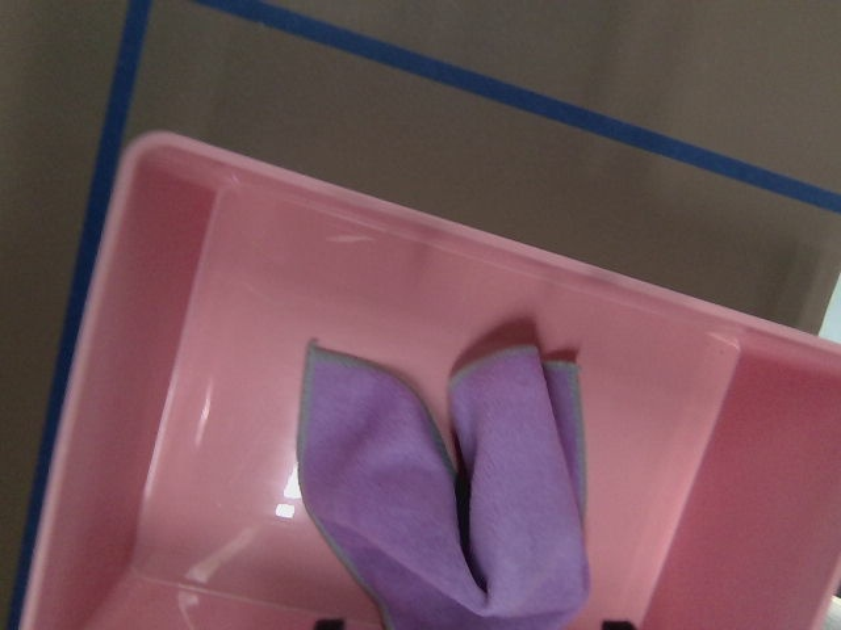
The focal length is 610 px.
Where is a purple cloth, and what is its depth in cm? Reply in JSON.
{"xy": [375, 466], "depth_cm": 31.0}
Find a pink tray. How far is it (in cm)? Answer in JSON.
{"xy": [238, 259], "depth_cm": 31.2}
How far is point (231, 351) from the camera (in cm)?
31.9
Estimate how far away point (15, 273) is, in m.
0.306
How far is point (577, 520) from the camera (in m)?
0.296
